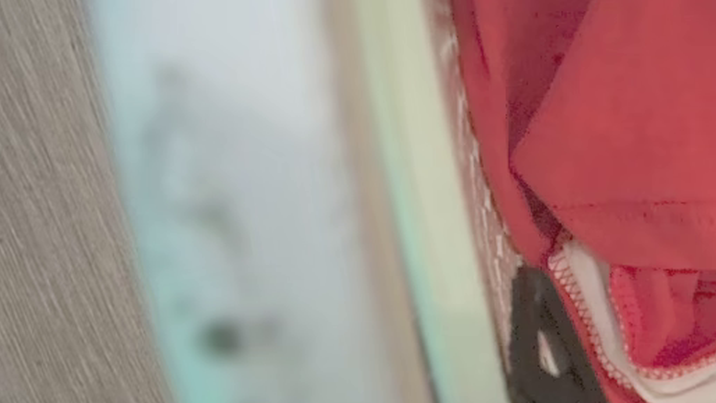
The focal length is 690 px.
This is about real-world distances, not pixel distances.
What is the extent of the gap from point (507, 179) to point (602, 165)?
0.79 inches

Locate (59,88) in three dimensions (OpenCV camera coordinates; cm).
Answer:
(-15.1, -5.9, 39.4)

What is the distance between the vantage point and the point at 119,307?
422mm

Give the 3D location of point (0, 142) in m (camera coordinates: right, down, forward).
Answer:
(-0.183, -0.031, 0.403)

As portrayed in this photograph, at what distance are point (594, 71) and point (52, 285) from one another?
1.215 feet

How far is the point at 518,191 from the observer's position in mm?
142

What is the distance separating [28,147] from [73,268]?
6.9 cm

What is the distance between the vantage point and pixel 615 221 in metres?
0.135

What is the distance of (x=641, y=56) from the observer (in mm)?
119

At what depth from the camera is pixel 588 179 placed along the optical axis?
0.133m

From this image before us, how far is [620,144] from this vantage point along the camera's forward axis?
128mm

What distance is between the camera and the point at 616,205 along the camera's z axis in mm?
134

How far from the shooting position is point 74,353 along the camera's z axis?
0.431 m

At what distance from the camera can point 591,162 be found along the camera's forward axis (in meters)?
0.132

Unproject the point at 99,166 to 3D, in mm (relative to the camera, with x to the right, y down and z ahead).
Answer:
(-134, -19, 402)
